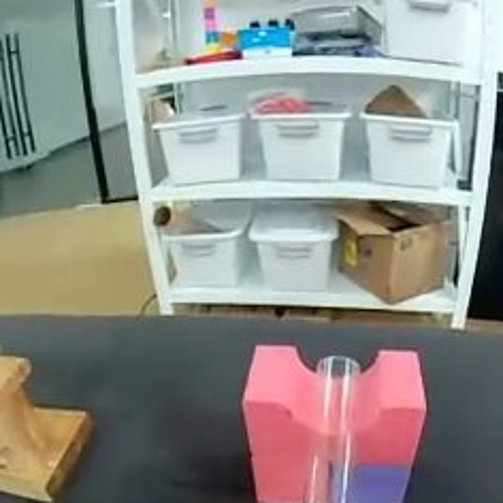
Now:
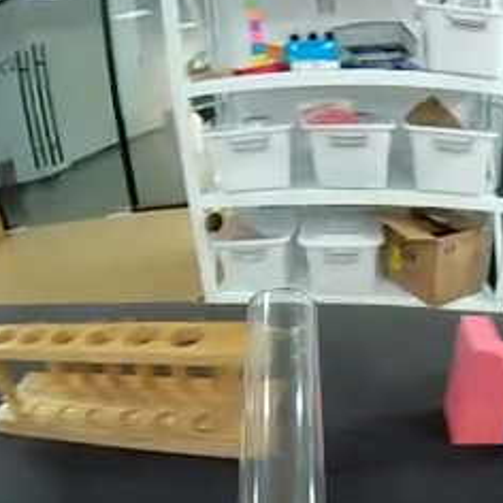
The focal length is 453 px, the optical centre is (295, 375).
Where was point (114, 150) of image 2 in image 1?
[86, 140]
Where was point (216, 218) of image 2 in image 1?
[165, 212]
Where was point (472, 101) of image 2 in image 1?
[439, 90]
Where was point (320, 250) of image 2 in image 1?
[272, 245]
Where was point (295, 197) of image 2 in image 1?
[245, 189]
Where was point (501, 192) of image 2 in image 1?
[464, 185]
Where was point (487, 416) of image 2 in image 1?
[287, 476]
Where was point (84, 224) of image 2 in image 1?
[53, 215]
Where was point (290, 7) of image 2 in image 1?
out of view
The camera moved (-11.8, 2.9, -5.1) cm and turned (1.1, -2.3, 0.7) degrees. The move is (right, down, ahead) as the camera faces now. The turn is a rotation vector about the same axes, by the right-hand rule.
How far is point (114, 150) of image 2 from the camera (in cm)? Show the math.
Same point in image 1: (86, 140)
Lens distortion: too large to triangulate
Estimated depth ≈ 311.0 cm
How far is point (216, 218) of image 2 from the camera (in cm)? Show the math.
Same point in image 1: (165, 212)
Lens distortion: too large to triangulate
Estimated depth ≈ 150.5 cm
